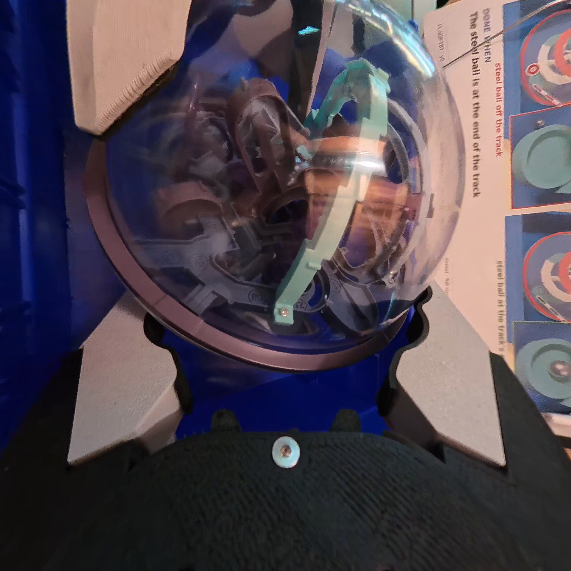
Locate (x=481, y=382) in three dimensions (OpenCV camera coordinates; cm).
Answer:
(5.6, 2.7, 6.8)

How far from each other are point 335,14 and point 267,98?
0.101 ft

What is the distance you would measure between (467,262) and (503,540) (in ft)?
0.520

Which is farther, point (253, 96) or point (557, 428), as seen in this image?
point (557, 428)

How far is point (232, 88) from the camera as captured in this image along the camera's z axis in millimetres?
69

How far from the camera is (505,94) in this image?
0.151 metres

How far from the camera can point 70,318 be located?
144 mm

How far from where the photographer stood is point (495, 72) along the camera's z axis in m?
0.152

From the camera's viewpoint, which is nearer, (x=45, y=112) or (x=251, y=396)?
(x=45, y=112)

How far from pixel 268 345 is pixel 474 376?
0.063 m

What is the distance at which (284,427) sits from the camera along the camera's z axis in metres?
0.162

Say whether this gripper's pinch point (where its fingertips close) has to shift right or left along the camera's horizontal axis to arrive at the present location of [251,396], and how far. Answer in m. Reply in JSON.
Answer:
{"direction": "left", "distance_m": 0.028}

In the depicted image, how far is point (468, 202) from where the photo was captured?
15.9 cm

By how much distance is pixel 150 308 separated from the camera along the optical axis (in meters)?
0.080

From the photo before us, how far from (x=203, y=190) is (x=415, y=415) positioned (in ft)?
0.285

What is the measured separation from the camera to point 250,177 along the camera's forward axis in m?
0.073

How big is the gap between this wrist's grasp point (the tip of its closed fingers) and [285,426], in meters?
0.111

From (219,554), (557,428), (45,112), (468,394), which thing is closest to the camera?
(219,554)

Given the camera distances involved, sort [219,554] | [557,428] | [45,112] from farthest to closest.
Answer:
[557,428], [45,112], [219,554]

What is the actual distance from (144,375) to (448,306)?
11.2 centimetres

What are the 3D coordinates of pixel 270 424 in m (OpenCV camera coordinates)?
(-0.010, 0.096, 0.165)

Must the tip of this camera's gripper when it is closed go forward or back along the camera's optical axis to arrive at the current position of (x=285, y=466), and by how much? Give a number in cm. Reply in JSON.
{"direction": "back", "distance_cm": 10.4}

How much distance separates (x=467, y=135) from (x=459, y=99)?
2.4 cm

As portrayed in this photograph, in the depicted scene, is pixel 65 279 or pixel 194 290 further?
pixel 65 279

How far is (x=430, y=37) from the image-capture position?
0.529ft

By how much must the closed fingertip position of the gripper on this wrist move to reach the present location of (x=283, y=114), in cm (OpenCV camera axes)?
(0.0, -3.5, -8.3)

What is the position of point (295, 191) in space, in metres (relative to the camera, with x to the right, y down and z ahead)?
(0.003, -0.028, 0.070)
